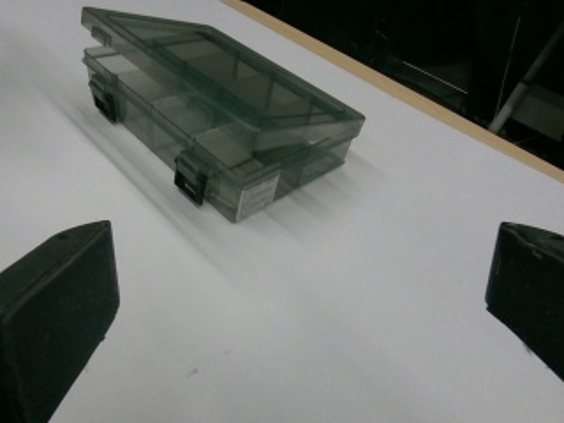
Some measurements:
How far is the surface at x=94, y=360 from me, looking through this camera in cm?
17.4 centimetres.
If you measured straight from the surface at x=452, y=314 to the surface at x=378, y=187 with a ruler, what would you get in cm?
11.9 centimetres.
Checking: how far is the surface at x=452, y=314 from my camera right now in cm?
23.9 centimetres.
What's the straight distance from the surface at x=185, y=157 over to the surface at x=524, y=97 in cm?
164.4 centimetres.
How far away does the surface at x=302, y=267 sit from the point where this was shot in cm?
24.1 centimetres.
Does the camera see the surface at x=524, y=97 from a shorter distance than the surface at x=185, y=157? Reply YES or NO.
NO.
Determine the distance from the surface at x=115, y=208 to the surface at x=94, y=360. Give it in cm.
10.1 centimetres.
